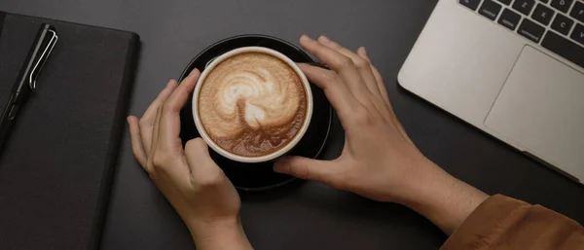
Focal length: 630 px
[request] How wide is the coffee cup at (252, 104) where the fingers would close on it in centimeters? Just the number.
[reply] 9.9
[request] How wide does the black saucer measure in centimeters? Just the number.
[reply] 13.8
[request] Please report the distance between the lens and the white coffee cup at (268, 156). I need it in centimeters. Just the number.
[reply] 50.7
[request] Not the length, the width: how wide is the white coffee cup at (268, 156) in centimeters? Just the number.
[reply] 9.7
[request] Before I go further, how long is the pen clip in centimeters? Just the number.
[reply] 5.5
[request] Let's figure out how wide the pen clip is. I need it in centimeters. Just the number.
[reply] 0.7
